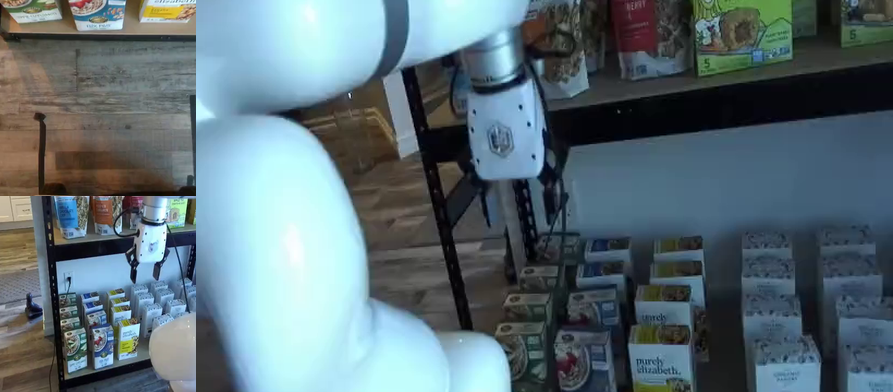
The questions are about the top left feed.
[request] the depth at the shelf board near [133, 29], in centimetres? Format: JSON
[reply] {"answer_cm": 76.3}
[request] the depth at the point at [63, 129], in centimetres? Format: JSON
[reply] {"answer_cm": 82.9}
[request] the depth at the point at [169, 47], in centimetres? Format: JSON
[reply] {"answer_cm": 83.2}
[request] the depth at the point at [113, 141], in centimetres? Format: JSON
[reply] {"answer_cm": 81.9}
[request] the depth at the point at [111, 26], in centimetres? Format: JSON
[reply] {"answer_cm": 72.5}
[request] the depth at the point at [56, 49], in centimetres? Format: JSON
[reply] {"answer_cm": 84.5}
